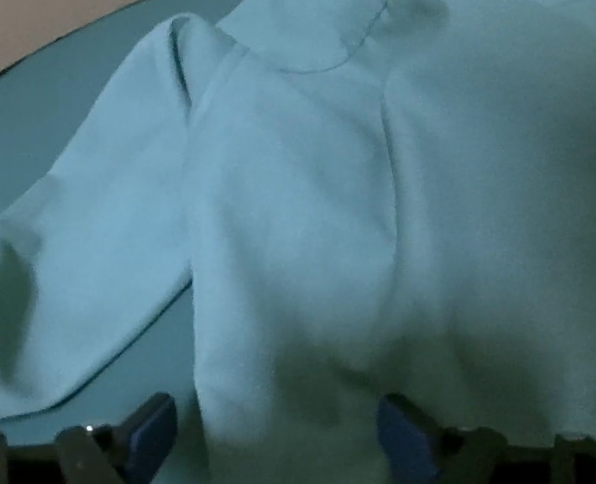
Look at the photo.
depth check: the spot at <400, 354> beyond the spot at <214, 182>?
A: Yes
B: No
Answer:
B
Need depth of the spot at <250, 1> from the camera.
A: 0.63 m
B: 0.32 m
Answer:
B
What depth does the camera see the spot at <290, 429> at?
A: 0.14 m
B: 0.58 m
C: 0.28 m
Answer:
A
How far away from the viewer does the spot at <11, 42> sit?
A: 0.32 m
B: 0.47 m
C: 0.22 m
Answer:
B
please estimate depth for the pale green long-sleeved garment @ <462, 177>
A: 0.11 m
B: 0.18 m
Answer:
B
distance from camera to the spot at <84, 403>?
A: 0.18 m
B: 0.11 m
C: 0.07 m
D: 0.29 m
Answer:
A
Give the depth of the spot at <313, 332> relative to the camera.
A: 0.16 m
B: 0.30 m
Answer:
A
